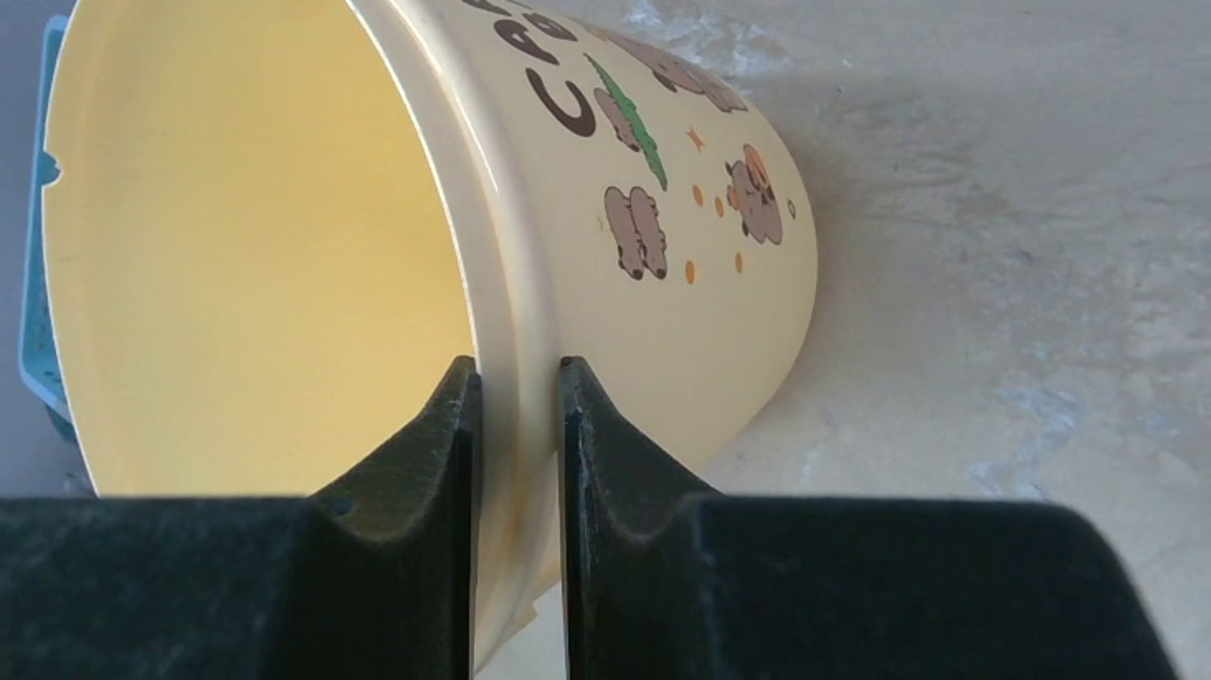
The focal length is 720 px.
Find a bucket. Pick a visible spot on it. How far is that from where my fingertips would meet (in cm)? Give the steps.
Where the fingertips would meet: at (521, 369), depth ≈ 15.0 cm
Bucket: at (400, 175), depth ≈ 28.9 cm
Forward = object depth - fingertip depth = 28.9 - 15.0 = 13.9 cm
Right of the fingertips ≈ -5.0 cm
Down from the fingertips ≈ -6.4 cm
Total distance = sqrt(forward^2 + right^2 + down^2) = sqrt(13.9^2 + (-5.0)^2 + (-6.4)^2) = 16.1 cm
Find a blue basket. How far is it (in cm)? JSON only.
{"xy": [40, 373], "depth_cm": 58.1}
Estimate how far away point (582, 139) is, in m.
0.166
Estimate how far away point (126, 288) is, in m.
0.278
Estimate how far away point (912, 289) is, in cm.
33.4
